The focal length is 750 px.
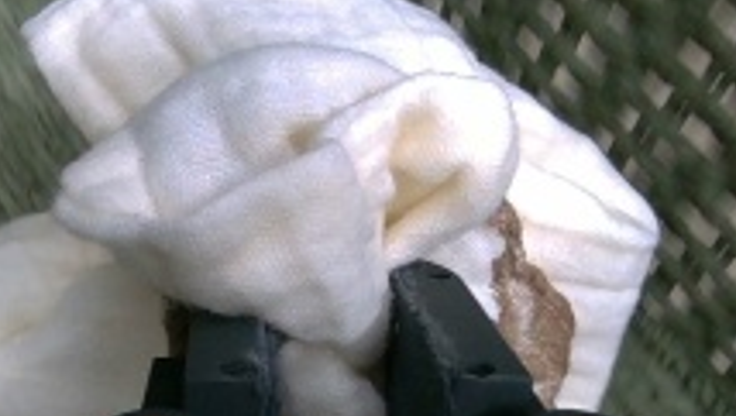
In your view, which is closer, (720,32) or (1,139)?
(720,32)

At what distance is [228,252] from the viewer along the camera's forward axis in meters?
0.084

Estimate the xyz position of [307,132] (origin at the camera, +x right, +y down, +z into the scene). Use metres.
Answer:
(-0.008, -0.009, 0.090)

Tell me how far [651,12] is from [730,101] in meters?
0.021

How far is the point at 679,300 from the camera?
0.175 m

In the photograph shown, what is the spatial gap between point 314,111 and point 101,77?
34mm

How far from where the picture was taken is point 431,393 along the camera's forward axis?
0.079 meters

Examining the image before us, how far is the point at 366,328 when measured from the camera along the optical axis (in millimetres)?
94

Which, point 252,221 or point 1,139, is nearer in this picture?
point 252,221

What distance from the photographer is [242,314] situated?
3.48 inches

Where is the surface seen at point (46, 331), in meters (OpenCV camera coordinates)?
(-0.050, 0.019, 0.109)

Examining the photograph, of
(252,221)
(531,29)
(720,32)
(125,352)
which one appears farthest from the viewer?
(531,29)

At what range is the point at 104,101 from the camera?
0.339 feet

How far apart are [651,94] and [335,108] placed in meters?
0.082

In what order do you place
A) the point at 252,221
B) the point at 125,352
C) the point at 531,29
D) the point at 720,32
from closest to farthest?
the point at 252,221
the point at 125,352
the point at 720,32
the point at 531,29

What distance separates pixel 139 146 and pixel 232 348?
29mm

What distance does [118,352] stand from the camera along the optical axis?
4.19 inches

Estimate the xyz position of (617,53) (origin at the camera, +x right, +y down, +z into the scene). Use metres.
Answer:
(0.046, -0.029, 0.152)

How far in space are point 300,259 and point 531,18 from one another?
9.9 cm

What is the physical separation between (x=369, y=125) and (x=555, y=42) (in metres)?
0.085

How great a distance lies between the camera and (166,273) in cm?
8.6

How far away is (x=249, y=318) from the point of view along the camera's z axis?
0.088 metres
